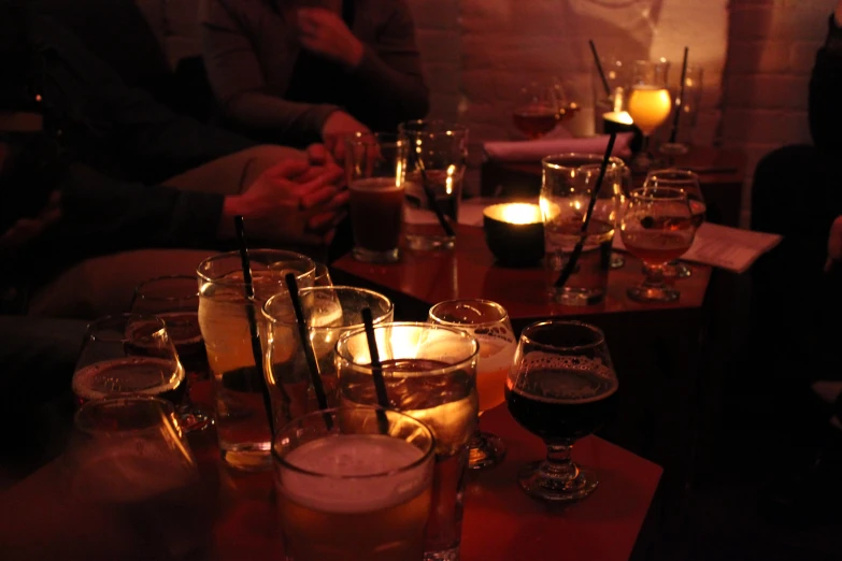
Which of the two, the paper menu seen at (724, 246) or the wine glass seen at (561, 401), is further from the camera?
The paper menu.
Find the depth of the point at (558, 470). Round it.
89cm.
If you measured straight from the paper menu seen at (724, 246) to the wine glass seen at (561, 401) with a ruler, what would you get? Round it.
53cm.
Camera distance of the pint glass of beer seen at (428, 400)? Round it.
80cm.
